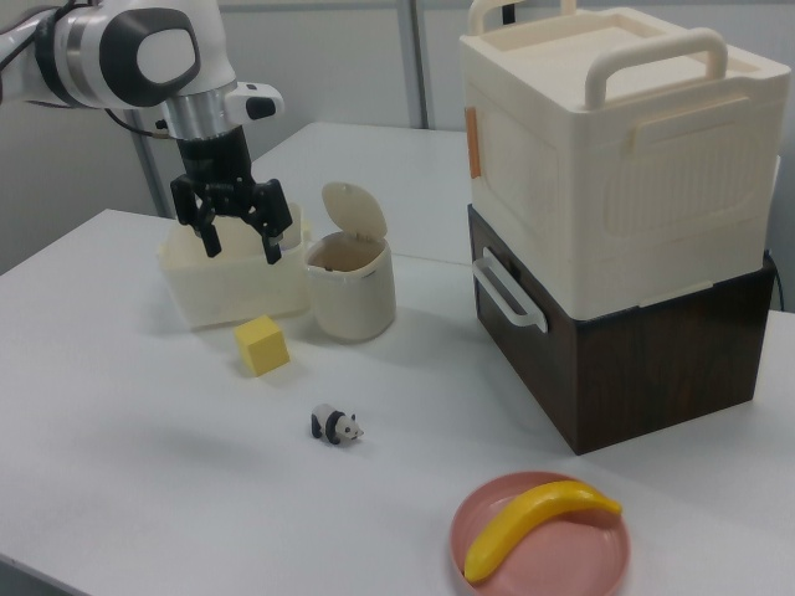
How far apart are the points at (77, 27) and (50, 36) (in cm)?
3.6
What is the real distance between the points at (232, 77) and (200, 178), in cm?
11.6
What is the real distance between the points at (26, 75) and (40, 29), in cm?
4.6
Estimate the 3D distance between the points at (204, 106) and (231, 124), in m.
0.037
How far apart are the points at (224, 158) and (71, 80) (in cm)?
17.6
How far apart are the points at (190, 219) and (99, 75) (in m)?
0.264
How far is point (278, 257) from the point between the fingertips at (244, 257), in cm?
5.6
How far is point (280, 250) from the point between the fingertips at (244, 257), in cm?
5.7
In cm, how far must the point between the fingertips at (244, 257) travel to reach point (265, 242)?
5.7
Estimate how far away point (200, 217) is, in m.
0.905
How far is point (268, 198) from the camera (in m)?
0.849
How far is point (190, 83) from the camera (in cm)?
77.7
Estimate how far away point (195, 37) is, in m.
0.757
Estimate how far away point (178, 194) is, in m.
0.906
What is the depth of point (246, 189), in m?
0.860
